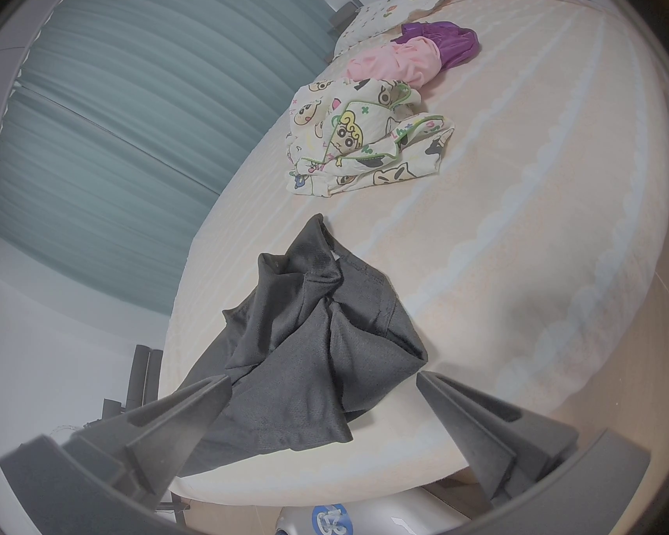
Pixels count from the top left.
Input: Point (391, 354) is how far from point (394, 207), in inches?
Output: 5.3in
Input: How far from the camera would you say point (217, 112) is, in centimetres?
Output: 109.2cm
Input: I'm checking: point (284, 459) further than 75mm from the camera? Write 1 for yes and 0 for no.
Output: 1
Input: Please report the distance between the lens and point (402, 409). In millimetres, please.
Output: 108mm
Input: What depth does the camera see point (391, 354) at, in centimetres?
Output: 10.8cm
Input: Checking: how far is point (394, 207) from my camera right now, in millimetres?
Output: 186mm
